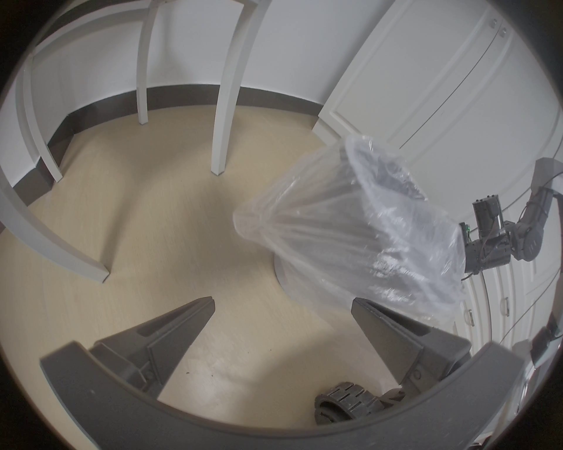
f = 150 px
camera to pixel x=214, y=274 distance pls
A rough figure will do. Around 247 millimetres.
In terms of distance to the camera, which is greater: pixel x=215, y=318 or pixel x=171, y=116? Pixel x=171, y=116.
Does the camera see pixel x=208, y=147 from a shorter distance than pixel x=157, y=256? No.
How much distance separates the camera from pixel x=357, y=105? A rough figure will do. Around 486 millimetres.
